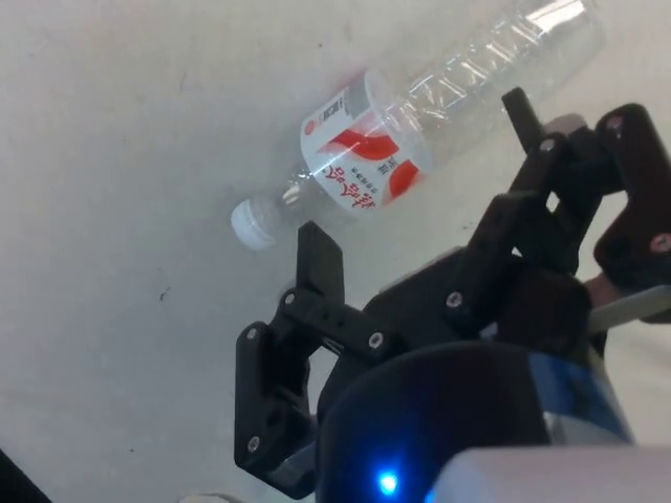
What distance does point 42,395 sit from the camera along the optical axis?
0.55m

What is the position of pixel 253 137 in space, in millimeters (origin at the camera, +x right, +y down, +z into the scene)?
(-52, -77, 393)

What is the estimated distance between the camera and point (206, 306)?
48.4 centimetres

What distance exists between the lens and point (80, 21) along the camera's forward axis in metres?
0.35

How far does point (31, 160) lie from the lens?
1.313 ft

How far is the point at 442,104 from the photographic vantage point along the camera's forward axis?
1.040 ft

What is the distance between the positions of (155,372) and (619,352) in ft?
1.25

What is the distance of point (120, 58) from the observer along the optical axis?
359 mm

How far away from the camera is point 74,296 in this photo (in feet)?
1.55

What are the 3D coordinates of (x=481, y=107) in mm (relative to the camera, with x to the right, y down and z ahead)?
(71, -77, 319)

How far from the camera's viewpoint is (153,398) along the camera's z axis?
0.55m

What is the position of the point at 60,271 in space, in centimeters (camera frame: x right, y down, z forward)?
(-19.8, 0.7, 45.9)

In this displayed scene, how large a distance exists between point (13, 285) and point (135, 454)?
0.22m

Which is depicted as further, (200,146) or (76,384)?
(76,384)

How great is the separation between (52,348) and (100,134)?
206 millimetres

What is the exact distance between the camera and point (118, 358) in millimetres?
520

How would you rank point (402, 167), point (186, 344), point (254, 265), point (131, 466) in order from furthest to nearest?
point (131, 466) > point (186, 344) > point (254, 265) > point (402, 167)

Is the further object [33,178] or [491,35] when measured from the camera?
[33,178]

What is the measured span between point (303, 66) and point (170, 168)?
0.357 ft

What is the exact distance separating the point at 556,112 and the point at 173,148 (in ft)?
0.77

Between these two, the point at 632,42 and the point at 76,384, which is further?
the point at 76,384

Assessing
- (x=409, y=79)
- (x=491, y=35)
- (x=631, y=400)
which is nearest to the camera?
(x=491, y=35)
